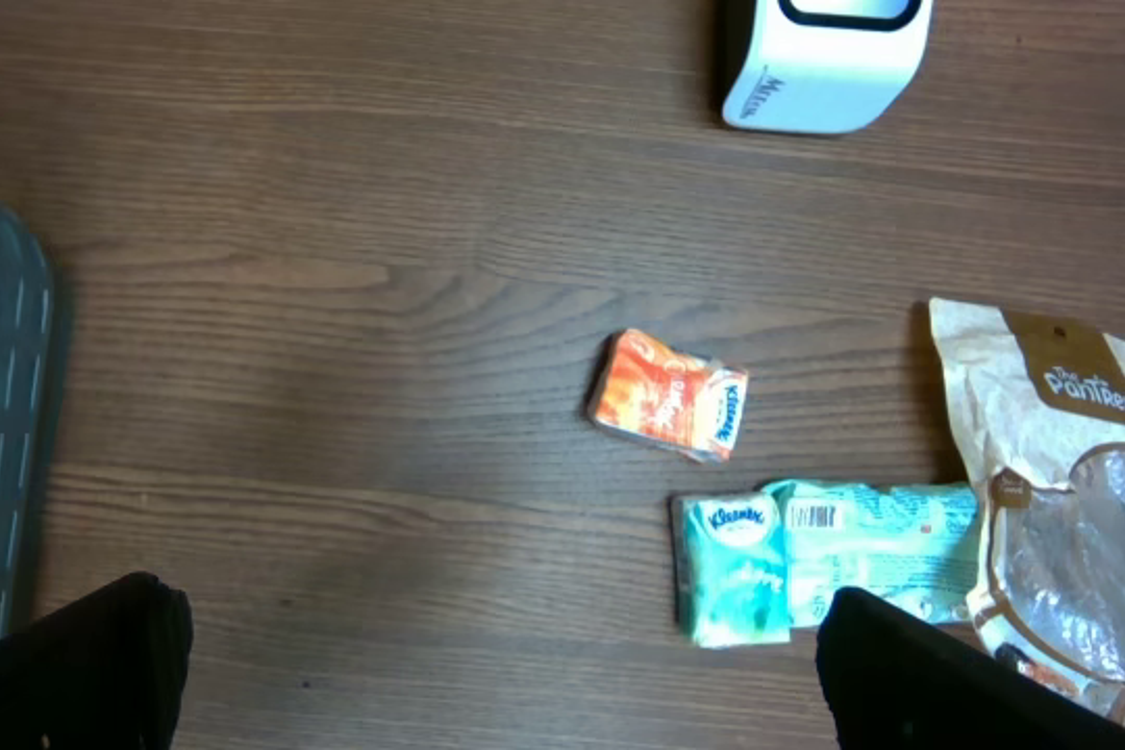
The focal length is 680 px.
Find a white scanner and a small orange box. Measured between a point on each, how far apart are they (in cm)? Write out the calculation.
White scanner: pixel (826, 69), depth ≈ 34.0 cm
Small orange box: pixel (669, 398), depth ≈ 34.7 cm
Offset in the image plane ≈ 18.4 cm
Depth offset = 34.7 − 34.0 = 0.7 cm
Distance = √(offset in the image plane² + depth offset²) = √(18.4² + 0.7²) = 18.4 cm
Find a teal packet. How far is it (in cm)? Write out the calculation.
Location: (726, 528)
Edges: (725, 496), (736, 644)
Span in pixels = √((736 − 725)² + (644 − 496)²) = 148 px
Physical span ≈ 7.5 cm
Distance = focal length × physical span ÷ span in pixels = 680 × 7.5 ÷ 148 = 34.5 cm
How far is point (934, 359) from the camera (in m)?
0.390
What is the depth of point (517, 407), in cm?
37.3
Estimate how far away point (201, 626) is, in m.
0.354
